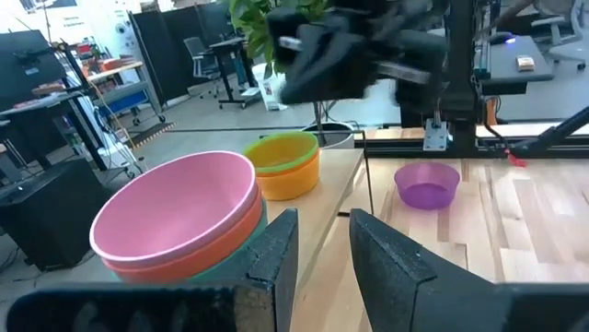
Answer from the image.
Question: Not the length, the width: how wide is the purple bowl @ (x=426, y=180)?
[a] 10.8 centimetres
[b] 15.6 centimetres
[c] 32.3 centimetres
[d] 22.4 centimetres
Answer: a

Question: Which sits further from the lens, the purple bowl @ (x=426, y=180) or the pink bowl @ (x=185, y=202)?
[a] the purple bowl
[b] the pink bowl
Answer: a

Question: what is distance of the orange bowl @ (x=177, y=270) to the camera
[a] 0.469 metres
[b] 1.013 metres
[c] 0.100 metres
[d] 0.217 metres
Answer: d

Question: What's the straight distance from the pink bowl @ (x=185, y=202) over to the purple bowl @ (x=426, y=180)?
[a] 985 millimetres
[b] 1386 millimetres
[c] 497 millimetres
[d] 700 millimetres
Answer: c

